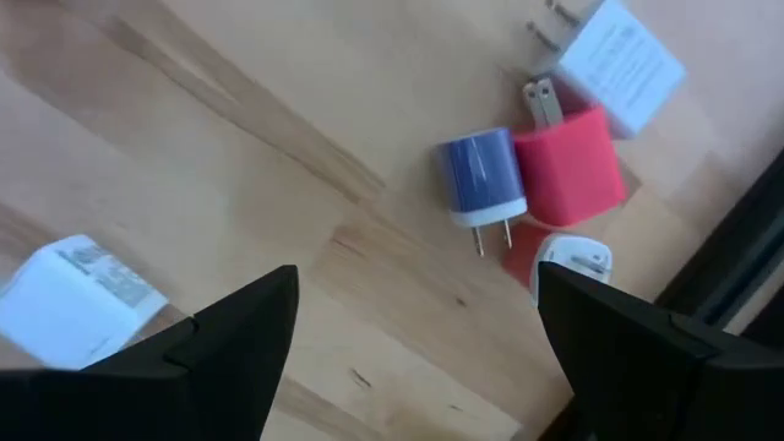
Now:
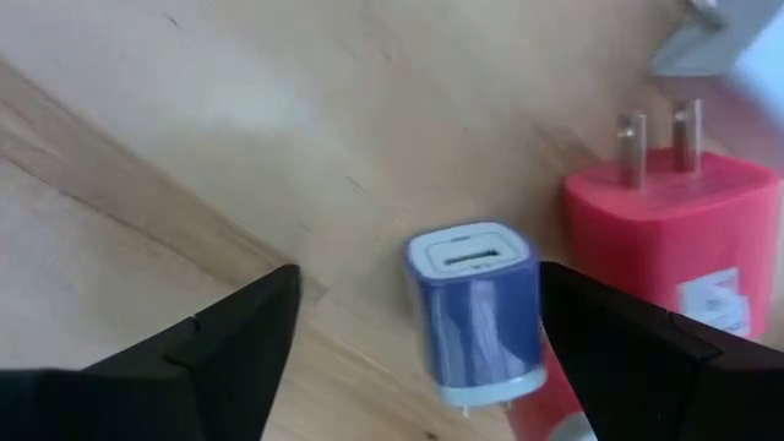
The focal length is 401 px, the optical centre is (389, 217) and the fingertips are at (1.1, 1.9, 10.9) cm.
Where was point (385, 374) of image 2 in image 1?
[425, 248]
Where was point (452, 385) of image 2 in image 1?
[466, 210]
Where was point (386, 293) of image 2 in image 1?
[424, 183]
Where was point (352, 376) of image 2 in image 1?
[403, 250]
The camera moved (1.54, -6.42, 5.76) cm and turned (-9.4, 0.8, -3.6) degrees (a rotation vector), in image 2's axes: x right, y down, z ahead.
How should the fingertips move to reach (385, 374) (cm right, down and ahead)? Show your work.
In image 1: (425, 248)
Lens distortion: small
With the camera's turn undone = (425, 248) rotated by (9.4, -0.8, 3.6) degrees = (419, 184)
Shift in y = 184 - 374 = -190 px
Pixels from centre = 184 - 217 = -33 px
Depth = (focal length * move down - pixels from centre * move ahead) / shift = (401 * (-6.42) - (-33) * 5.76) / (-190) = (-2574.42 - (-190.08)) / (-190) = -2384.34 / (-190) = 12.5 cm
Right of the camera = (x - centre x) * depth / focal length = (385 - 389) * 12.5 / 401 = -0.1 cm
Down from the camera = (y - centre y) * depth / focal length = (374 - 217) * 12.5 / 401 = 4.9 cm
From the fingertips = (right, down, depth) - fingertips = (-0.1, 4.9, 12.5) - (1.1, 1.9, 10.9) = (-1.2, 3.0, 1.6) cm
Between the fingers? no
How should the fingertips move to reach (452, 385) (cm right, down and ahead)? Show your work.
In image 1: (466, 210)
Lens distortion: small
With the camera's turn undone = (466, 210) rotated by (9.4, -0.8, 3.6) degrees = (464, 148)
Shift in y = 148 - 385 = -237 px
Pixels from centre = 148 - 217 = -69 px
Depth = (focal length * move down - pixels from centre * move ahead) / shift = (401 * (-6.42) - (-69) * 5.76) / (-237) = (-2574.42 - (-397.44)) / (-237) = -2176.98 / (-237) = 9.2 cm
Right of the camera = (x - centre x) * depth / focal length = (452 - 389) * 9.2 / 401 = 1.4 cm
Down from the camera = (y - centre y) * depth / focal length = (385 - 217) * 9.2 / 401 = 3.9 cm
From the fingertips = (right, down, depth) - fingertips = (1.4, 3.9, 9.2) - (1.1, 1.9, 10.9) = (0.3, 2.0, -1.7) cm
Between the fingers? maybe
